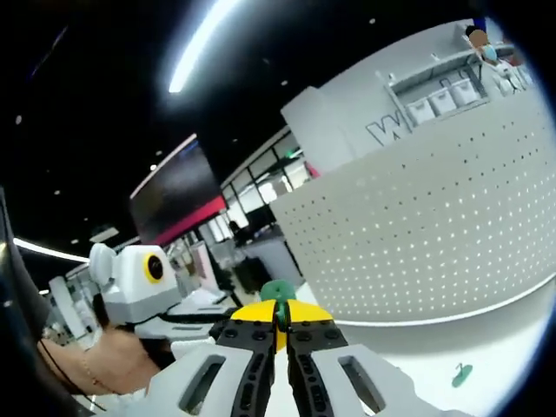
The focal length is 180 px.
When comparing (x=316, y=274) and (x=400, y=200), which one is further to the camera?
(x=316, y=274)

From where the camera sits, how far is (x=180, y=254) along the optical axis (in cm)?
402.4

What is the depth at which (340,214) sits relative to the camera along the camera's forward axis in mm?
322

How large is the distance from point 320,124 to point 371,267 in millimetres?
2776

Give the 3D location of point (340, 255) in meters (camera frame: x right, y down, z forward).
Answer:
(0.120, 0.083, 0.352)

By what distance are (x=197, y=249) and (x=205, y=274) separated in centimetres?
13.0

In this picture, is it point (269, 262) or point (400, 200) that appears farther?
point (269, 262)

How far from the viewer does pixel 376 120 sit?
217.3 centimetres

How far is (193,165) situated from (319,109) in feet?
8.358

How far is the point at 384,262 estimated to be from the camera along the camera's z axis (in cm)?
29.3

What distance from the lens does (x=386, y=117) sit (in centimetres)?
206.2

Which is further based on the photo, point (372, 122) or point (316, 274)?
point (372, 122)

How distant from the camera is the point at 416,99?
1.576m

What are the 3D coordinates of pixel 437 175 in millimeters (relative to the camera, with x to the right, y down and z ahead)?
(225, -57, 190)

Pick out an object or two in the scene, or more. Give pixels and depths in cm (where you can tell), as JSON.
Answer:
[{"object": "mounting plate", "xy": [426, 234], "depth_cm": 22.8}, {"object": "worktop", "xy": [495, 339]}]

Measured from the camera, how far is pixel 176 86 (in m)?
1.239

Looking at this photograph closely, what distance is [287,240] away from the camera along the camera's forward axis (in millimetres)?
434

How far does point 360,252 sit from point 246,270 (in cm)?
242.0
